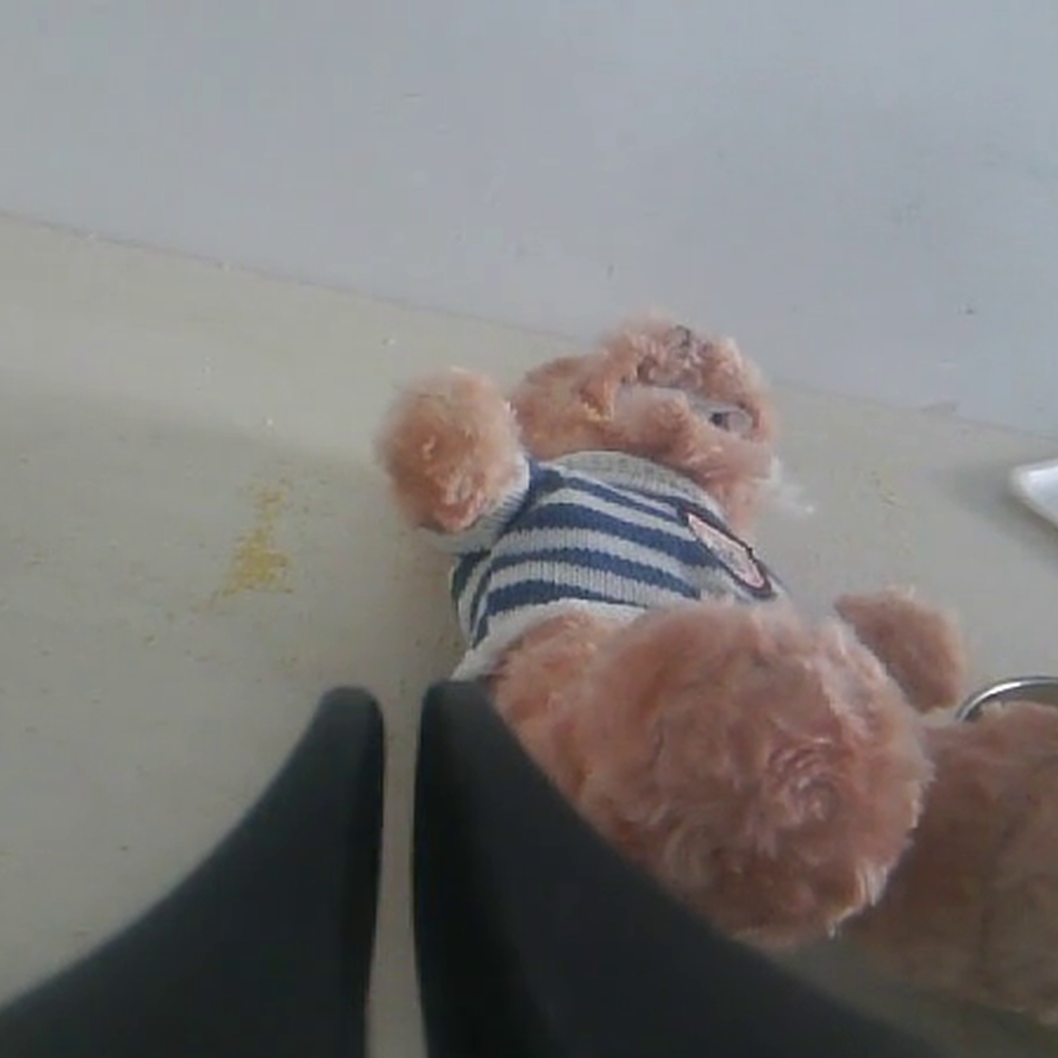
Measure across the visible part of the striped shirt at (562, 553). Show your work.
Physical span ≈ 10.0 cm
Endpoints: (452, 583), (717, 512)
Span in pixels = √((717 − 452)² + (583 − 512)²) = 274 px
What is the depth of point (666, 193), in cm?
63.0
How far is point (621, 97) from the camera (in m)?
0.60
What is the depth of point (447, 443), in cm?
35.6
